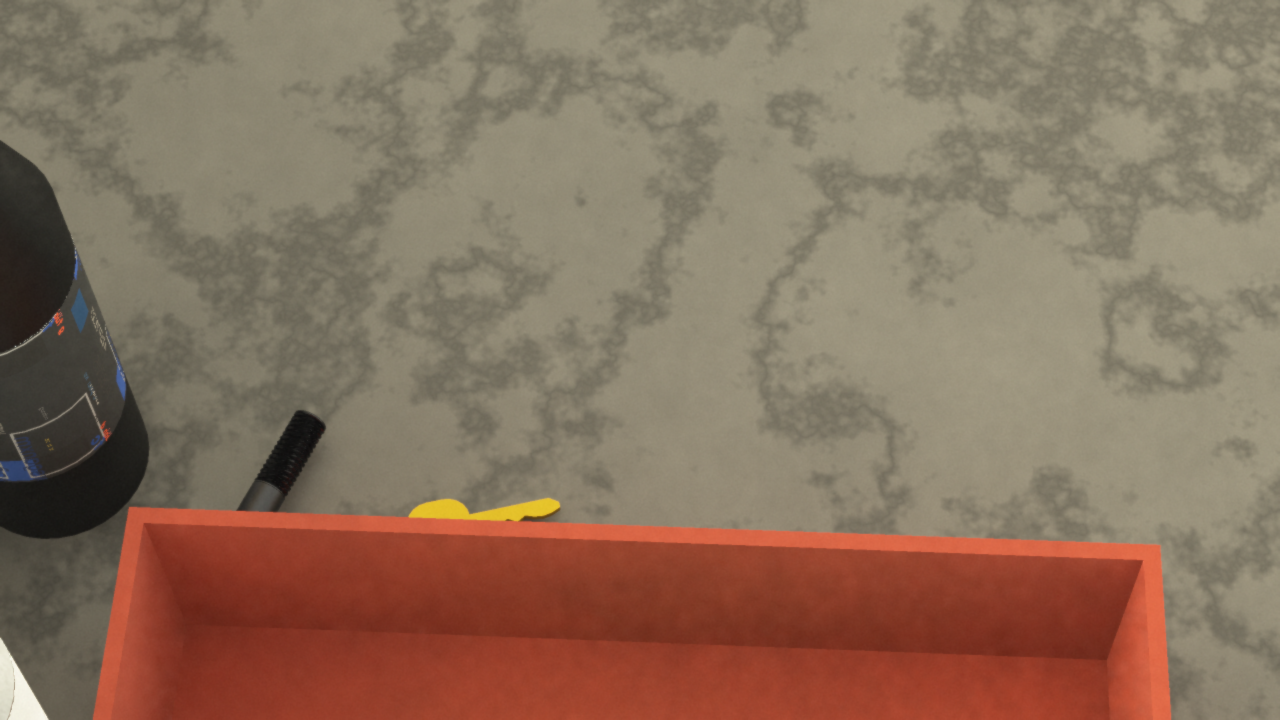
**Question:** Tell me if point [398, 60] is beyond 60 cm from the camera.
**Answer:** yes

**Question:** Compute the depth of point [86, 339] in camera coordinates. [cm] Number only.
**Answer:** 73.9

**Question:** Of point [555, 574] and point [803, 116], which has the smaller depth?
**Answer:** point [555, 574]

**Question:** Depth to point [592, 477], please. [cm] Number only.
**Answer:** 81.4

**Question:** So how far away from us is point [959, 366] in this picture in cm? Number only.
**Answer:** 83.3

